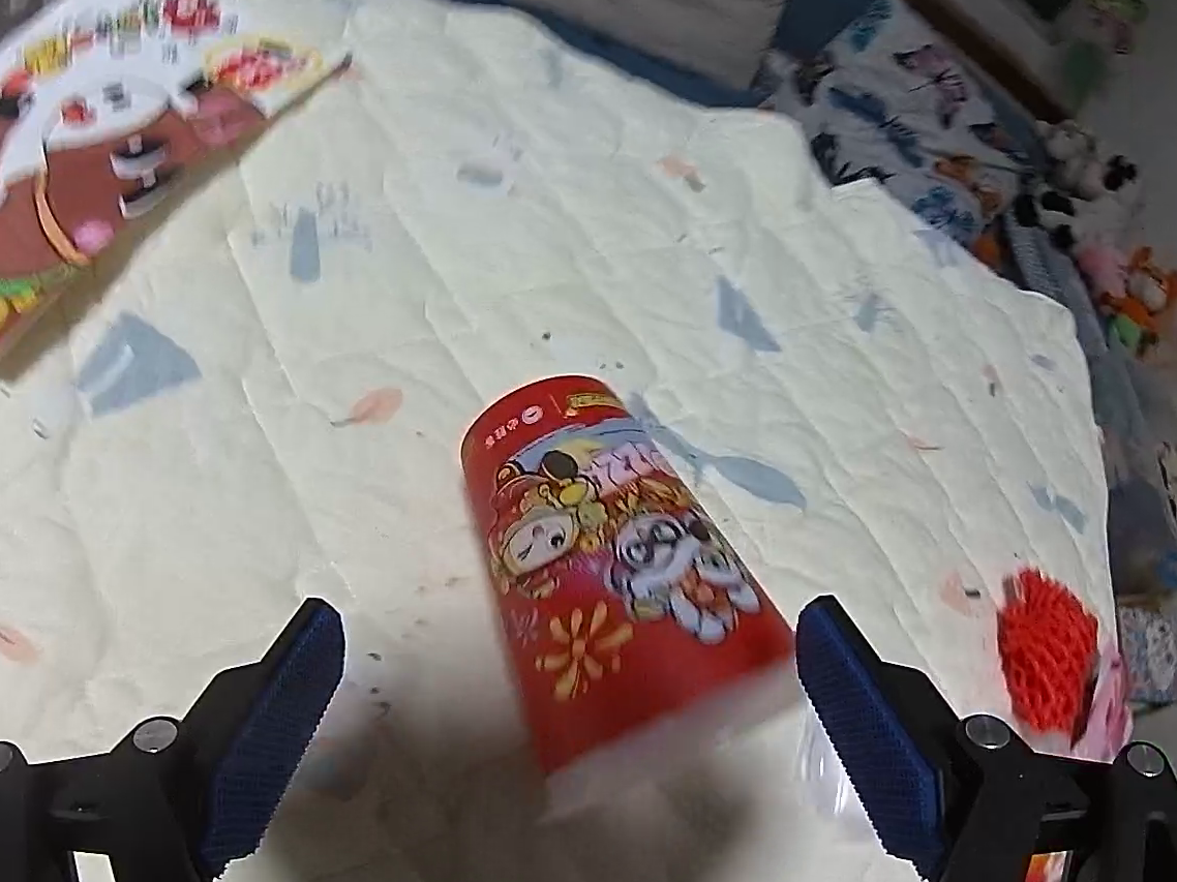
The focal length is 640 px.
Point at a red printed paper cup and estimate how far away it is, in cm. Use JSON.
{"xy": [644, 642], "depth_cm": 13.5}
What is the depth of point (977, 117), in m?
1.114
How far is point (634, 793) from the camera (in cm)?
18.2
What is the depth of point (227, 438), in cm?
19.5
